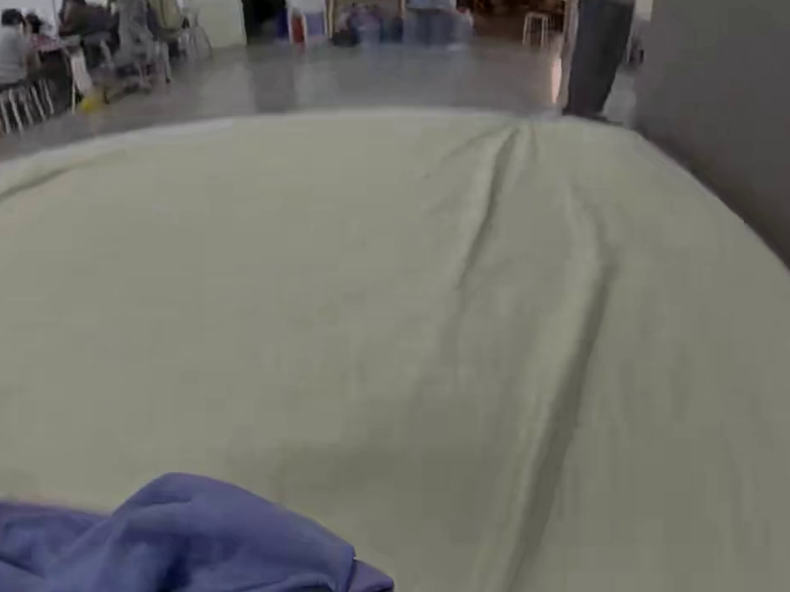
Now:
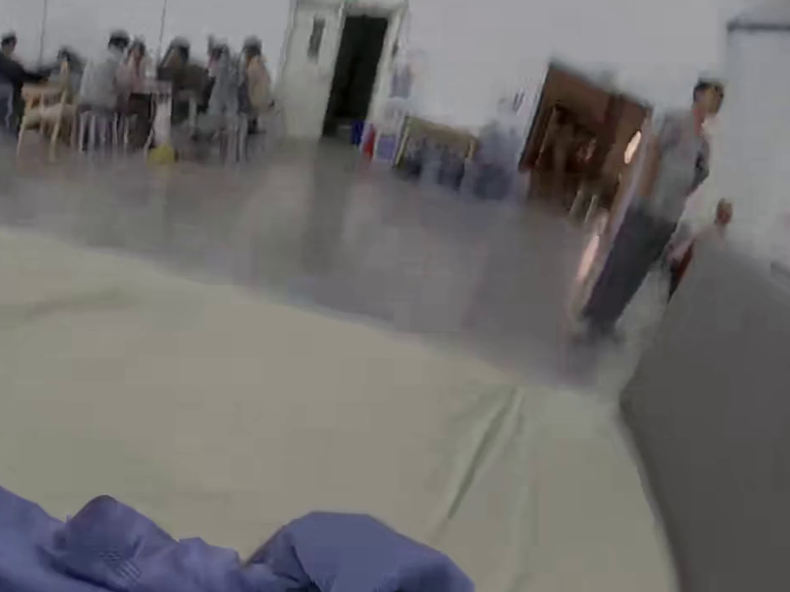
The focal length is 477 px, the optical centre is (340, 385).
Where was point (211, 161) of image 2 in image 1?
[142, 92]
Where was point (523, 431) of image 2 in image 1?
[540, 153]
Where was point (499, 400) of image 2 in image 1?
[502, 136]
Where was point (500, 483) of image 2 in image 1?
[535, 191]
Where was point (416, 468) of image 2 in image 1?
[427, 193]
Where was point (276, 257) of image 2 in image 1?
hidden
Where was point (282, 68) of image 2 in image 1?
out of view
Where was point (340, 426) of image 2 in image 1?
[321, 179]
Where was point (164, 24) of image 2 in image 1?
out of view
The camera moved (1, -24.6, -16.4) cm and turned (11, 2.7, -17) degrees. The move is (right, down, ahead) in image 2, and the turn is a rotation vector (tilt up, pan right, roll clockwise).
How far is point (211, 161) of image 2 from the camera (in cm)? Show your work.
Match in image 1: (142, 92)
Lens distortion: too large to triangulate
Estimated depth ≈ 432.8 cm
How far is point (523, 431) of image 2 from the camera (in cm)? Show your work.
Match in image 1: (540, 153)
Lens distortion: too large to triangulate
Estimated depth ≈ 97.3 cm
